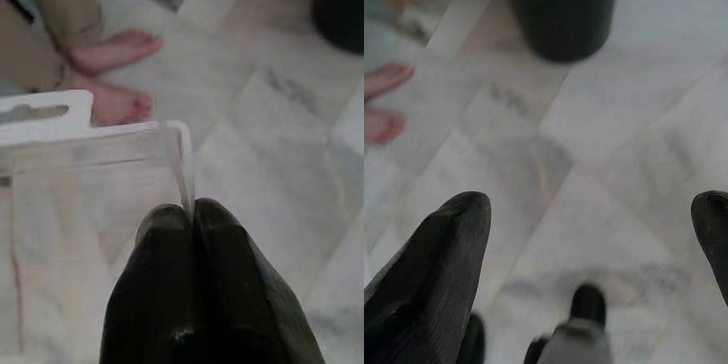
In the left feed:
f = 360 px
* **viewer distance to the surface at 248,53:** 82.5 centimeters
